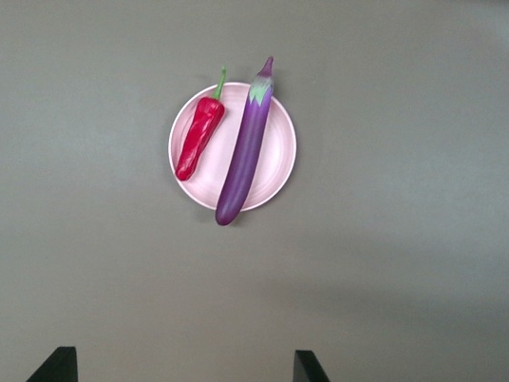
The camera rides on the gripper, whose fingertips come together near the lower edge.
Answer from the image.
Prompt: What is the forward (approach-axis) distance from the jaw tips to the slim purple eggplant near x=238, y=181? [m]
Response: 0.396 m more.

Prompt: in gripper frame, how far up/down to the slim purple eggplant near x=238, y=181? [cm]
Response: The gripper should go 10.4 cm up.

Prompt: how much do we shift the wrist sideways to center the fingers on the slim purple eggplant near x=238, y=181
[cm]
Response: Should be 5.4 cm to the right.

